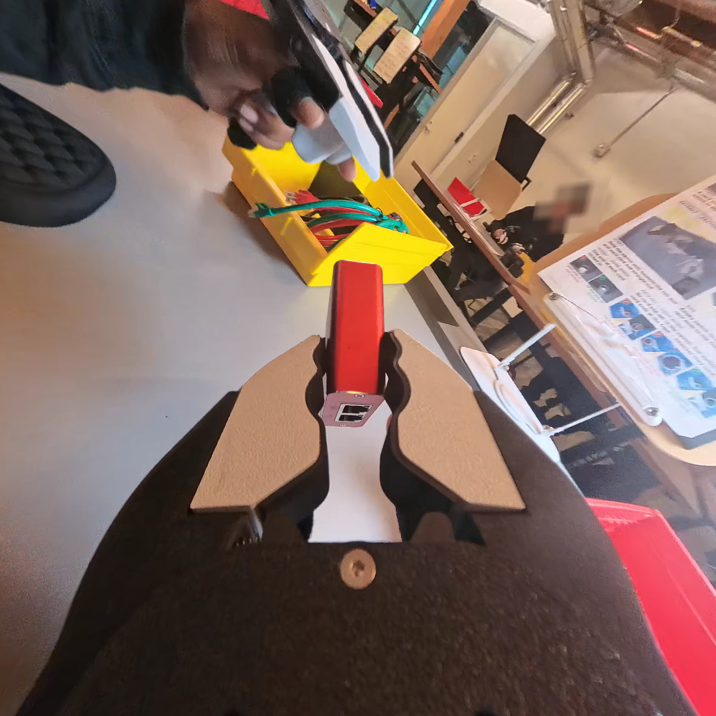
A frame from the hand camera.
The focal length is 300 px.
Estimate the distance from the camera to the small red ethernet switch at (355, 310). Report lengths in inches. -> 5.1 inches
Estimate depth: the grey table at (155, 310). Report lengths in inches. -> 8.5 inches
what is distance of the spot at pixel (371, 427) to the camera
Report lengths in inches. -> 11.1 inches
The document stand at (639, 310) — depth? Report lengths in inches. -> 16.1 inches
